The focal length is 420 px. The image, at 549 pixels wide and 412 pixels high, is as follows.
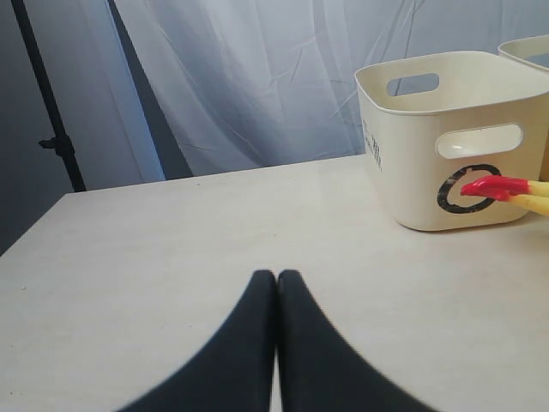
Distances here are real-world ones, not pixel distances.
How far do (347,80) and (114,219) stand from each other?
0.485 metres

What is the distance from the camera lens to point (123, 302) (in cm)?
45.3

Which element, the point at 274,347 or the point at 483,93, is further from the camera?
the point at 483,93

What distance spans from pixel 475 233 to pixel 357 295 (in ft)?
0.521

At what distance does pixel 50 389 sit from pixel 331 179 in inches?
16.82

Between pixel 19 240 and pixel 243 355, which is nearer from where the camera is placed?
pixel 243 355

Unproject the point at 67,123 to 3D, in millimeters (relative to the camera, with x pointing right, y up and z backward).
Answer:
(-535, 166, -1108)

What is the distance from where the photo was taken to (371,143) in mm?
522

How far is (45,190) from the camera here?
1.044m

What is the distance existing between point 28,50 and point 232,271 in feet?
1.846

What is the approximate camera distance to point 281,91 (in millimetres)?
831

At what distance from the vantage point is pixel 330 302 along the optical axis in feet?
1.314

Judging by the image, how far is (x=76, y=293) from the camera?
0.482m

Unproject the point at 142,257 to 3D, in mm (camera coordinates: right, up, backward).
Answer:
(-161, -88, -524)

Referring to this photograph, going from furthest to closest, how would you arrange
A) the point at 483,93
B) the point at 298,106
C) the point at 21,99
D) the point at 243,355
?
the point at 21,99 > the point at 298,106 > the point at 483,93 > the point at 243,355

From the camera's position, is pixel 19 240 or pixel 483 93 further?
pixel 19 240

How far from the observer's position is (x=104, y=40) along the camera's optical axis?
38.42 inches

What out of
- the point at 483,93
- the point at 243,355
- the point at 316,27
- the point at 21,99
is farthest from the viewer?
the point at 21,99

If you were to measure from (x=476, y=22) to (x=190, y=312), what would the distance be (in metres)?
0.682

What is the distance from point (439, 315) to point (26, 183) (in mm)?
1014

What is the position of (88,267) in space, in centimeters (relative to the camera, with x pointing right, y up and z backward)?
(-22.8, -9.9, -52.6)

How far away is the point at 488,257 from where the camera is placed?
1.382 feet

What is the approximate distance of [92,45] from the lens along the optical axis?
0.990m
